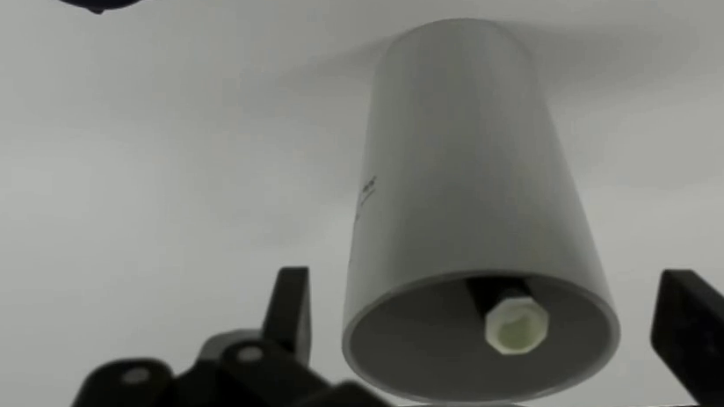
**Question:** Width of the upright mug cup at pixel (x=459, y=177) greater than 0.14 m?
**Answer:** No

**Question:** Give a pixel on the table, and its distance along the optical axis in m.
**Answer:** (x=152, y=317), 0.444 m

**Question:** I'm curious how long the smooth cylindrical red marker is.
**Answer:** Not in the image

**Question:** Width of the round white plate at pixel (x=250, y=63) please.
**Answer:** No round white plate in this image

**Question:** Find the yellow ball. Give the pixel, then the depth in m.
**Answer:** Yellow ball not found

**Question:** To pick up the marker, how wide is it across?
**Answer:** 0.014 m

